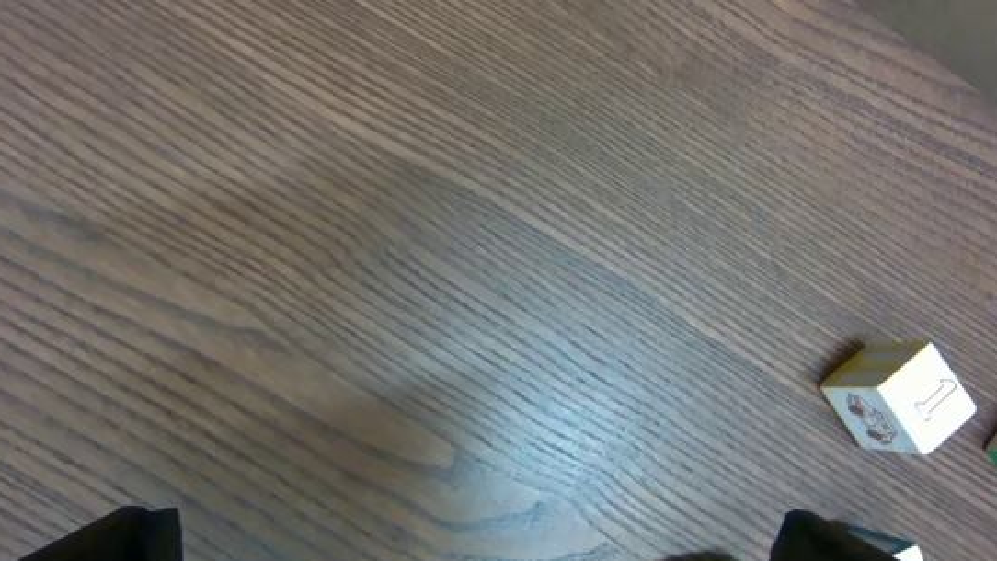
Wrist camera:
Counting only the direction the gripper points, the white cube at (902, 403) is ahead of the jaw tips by 109 mm.
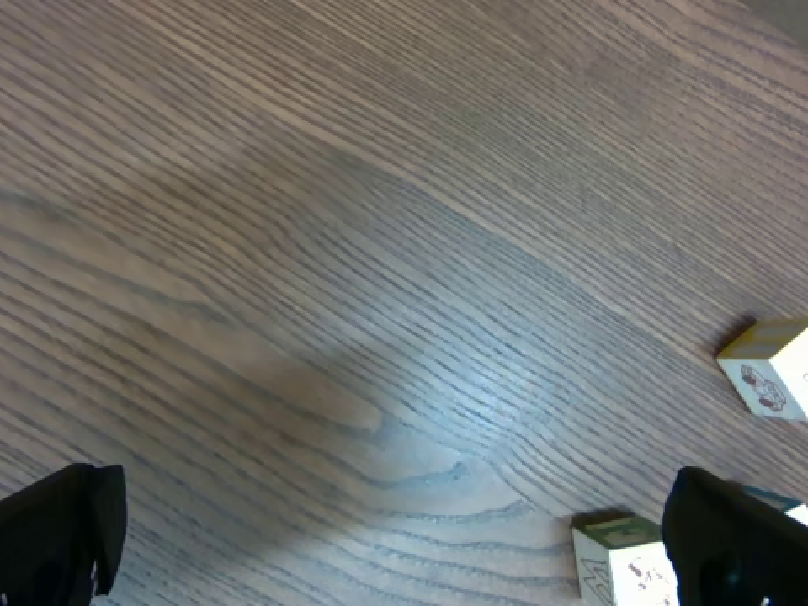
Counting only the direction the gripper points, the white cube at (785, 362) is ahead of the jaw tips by 110 mm.
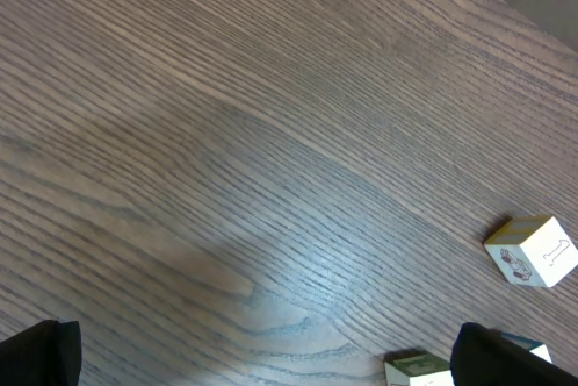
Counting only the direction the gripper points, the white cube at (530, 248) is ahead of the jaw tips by 112 mm.
